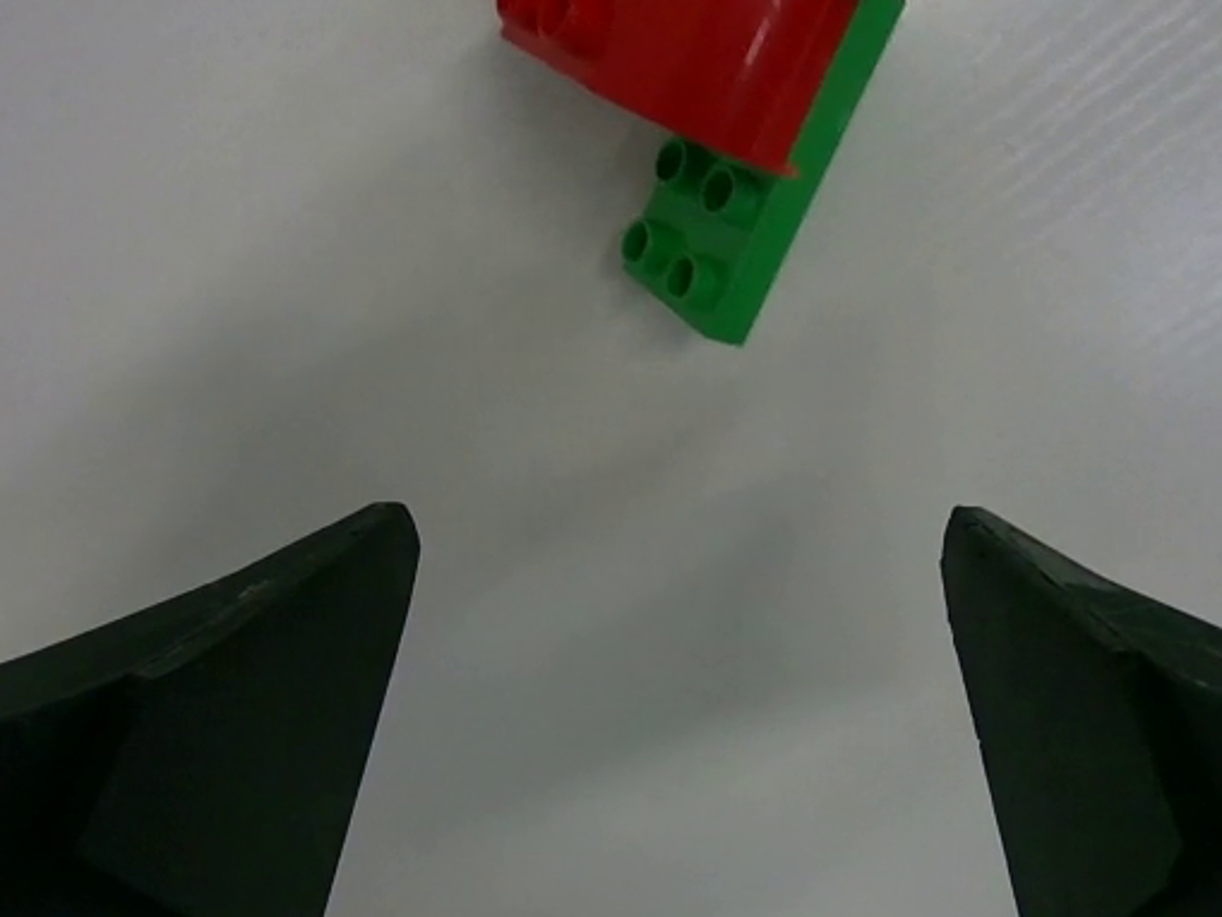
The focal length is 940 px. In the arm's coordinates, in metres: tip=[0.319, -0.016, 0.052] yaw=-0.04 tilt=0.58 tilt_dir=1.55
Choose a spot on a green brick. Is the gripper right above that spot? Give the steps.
Green brick: at (740, 229)
Where the gripper would land: (687, 423)
Error right in the picture ~ 0.011 m
Error up in the picture ~ 0.043 m
Picture right, in the arm's axes = (cos(yaw), sin(yaw)) = (cos(-0.04), sin(-0.04)) = (0.999, -0.040)
Picture up, in the arm's axes = (-sin(yaw), cos(yaw)) = (0.040, 0.999)
Move = error right * picture right + error up * picture up = 0.011 * (0.999, -0.040) + 0.043 * (0.040, 0.999) = (0.013, 0.043) m
New position = tip + move = (0.319, -0.016) + (0.013, 0.043) = (0.332, 0.027) m
Length of the move = sqrt(0.013**2 + 0.043**2) = 0.045 m
Lined up (within 0.02 m)? 0.045 >= 0.02, so no
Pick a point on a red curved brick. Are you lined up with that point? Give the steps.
Red curved brick: at (690, 18)
Where the gripper would land: (687, 423)
Error right in the picture ~ 0.004 m
Error up in the picture ~ 0.074 m
Picture right, in the arm's axes = (cos(yaw), sin(yaw)) = (cos(-0.04), sin(-0.04)) = (0.999, -0.040)
Picture up, in the arm's axes = (-sin(yaw), cos(yaw)) = (0.040, 0.999)
Move = error right * picture right + error up * picture up = 0.004 * (0.999, -0.040) + 0.074 * (0.040, 0.999) = (0.007, 0.074) m
New position = tip + move = (0.319, -0.016) + (0.007, 0.074) = (0.326, 0.058) m
Length of the move = sqrt(0.007**2 + 0.074**2) = 0.074 m
Lined up (within 0.02 m)? 0.074 >= 0.02, so no
